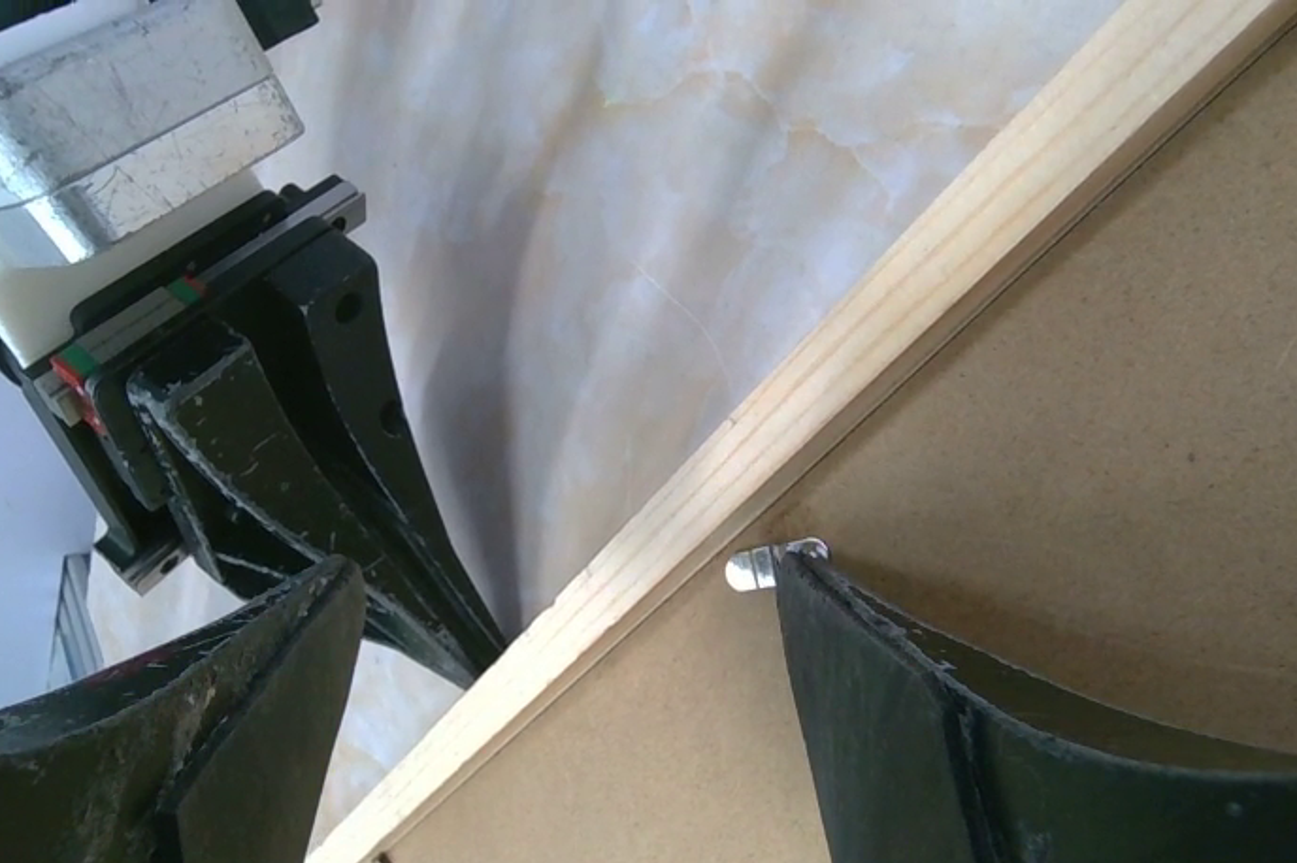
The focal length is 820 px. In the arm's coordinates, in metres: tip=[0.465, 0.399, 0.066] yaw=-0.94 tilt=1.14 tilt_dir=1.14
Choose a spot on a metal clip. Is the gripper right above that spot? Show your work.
Metal clip: at (762, 558)
Going straight down, the gripper lands at: (663, 562)
Error right in the image: about 0.018 m
Error up in the image: about 0.002 m
Image right, in the arm's axes = (cos(yaw), sin(yaw)) = (cos(-0.94), sin(-0.94)) = (0.590, -0.808)
Image up, in the arm's axes = (-sin(yaw), cos(yaw)) = (0.808, 0.590)
Move = error right * image right + error up * image up = 0.018 * (0.590, -0.808) + 0.002 * (0.808, 0.590) = (0.012, -0.013) m
Goal = tip + move = (0.465, 0.399) + (0.012, -0.013) = (0.477, 0.386) m
Length of the move = sqrt(0.012^2 + (-0.013)^2) = 0.018 m
Lined up (within 0.02 m)? 0.018 < 0.02, so yes
